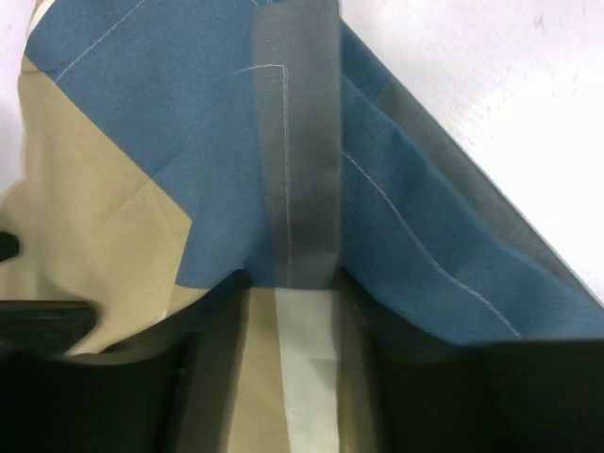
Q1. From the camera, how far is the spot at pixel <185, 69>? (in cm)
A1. 16.2 cm.

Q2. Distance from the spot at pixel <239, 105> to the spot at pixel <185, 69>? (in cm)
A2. 3.7 cm.

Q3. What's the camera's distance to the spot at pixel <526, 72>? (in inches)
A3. 4.8 in.

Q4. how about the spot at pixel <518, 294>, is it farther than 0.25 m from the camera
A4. No.

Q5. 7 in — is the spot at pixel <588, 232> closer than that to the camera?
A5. Yes.

